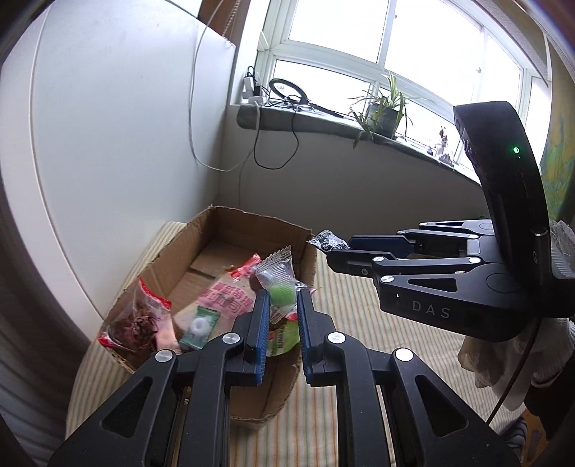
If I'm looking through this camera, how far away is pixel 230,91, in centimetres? 56.1 cm
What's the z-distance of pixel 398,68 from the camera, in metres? 1.003 m
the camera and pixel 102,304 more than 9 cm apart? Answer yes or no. yes
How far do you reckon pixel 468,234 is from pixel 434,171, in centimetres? 74.4 cm
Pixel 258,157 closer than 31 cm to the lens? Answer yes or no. no
